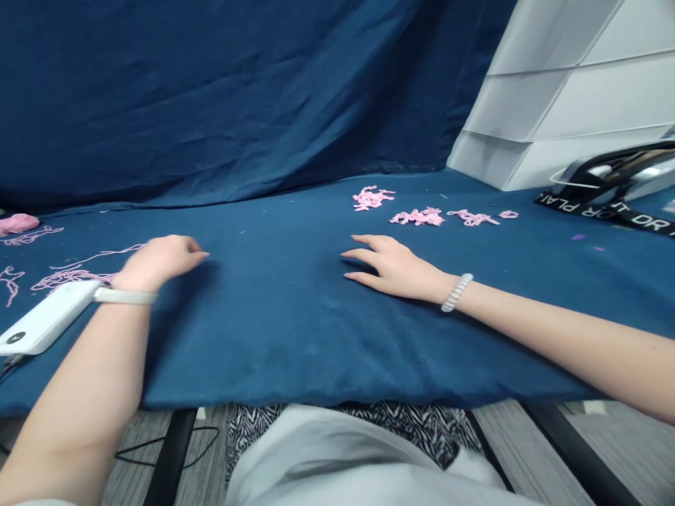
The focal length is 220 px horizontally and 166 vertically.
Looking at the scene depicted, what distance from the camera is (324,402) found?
21.4cm

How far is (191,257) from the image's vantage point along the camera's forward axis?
273mm

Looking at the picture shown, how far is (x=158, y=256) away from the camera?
0.226 meters

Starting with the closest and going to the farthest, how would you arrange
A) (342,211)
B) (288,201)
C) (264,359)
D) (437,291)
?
(264,359) → (437,291) → (342,211) → (288,201)

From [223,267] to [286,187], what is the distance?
1.306 ft

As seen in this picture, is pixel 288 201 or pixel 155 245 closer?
pixel 155 245

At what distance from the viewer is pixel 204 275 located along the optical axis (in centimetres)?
34.1

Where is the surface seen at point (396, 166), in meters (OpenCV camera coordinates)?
(0.162, -0.334, 0.690)

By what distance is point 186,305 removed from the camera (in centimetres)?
28.9

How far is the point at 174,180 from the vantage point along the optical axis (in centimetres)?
56.1

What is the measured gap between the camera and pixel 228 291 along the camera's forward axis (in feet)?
1.040

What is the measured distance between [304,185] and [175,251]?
0.500 meters

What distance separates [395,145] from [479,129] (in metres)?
0.174

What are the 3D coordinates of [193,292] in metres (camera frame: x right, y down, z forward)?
(-0.225, 0.083, 0.310)

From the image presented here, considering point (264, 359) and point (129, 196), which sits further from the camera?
point (129, 196)

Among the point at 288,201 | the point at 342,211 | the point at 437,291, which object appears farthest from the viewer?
the point at 288,201

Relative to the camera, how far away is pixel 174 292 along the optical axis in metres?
0.307

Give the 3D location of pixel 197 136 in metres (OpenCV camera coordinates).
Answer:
(-0.346, -0.390, 0.489)

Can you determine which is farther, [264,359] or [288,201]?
[288,201]

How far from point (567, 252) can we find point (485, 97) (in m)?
0.475

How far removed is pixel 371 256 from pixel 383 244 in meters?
0.034

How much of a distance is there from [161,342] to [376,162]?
0.753 meters

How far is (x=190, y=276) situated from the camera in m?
0.339
